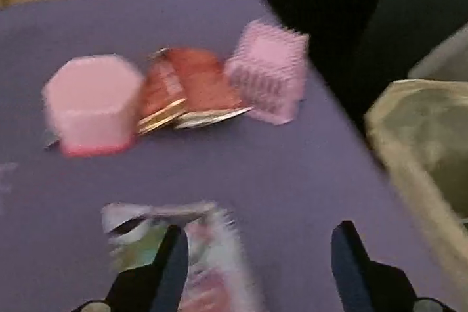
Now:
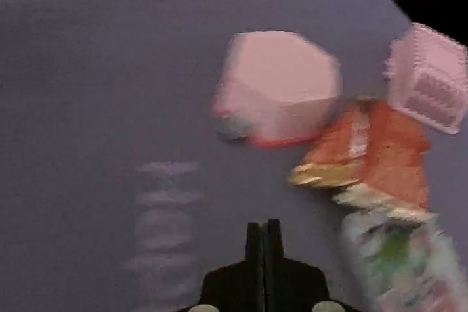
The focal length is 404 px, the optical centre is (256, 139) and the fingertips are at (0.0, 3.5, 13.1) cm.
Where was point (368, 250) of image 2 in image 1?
[124, 239]
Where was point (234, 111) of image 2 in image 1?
[51, 128]
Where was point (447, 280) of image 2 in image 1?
[223, 271]
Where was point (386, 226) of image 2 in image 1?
[151, 218]
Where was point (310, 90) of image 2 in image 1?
[106, 105]
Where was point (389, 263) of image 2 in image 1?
[145, 250]
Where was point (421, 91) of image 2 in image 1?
[238, 84]
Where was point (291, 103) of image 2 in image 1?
[86, 118]
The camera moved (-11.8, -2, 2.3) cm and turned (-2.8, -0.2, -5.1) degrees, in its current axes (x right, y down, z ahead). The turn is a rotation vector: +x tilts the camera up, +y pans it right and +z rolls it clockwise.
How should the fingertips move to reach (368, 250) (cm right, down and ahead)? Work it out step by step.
Same point in image 1: (124, 239)
Lens distortion: large, but it mostly cancels out here
With the camera's turn undone = (124, 239) rotated by (2.8, 0.2, 5.1) degrees = (119, 206)
Disparity in x = 119 − 368 = -249 px
Pixels from centre = 119 − 256 = -137 px
Depth = (focal length × move right − pixels from centre × move ahead) ÷ disparity = (404 × (-11.8) − (-137) × 2.3) ÷ (-249) = (-4767.2 − (-315.1)) ÷ (-249) = -4452.1 ÷ (-249) = 17.9 cm
Right of the camera ≈ 5.2 cm
Down from the camera ≈ 5.2 cm
From the fingertips = (right, down, depth) − fingertips = (5.2, 5.2, 17.9) − (0.0, 3.5, 13.1) = (5.2, 1.7, 4.8) cm
Between the fingers? no
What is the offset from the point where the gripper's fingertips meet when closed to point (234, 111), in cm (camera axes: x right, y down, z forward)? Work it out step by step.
Same point in image 1: (51, 128)
Lens distortion: too large to triangulate
Depth by eye ≈ 21.0 cm
Right of the camera = (x − centre x) × depth ÷ focal length = (234 − 256) × 21.0 ÷ 404 = -1.1 cm
Down from the camera = (y − centre y) × depth ÷ focal length = (111 − 139) × 21.0 ÷ 404 = -1.5 cm
From the fingertips = (right, down, depth) − fingertips = (-1.1, -1.5, 21.0) − (0.0, 3.5, 13.1) = (-1.1, -5.0, 7.9) cm
Between the fingers? no
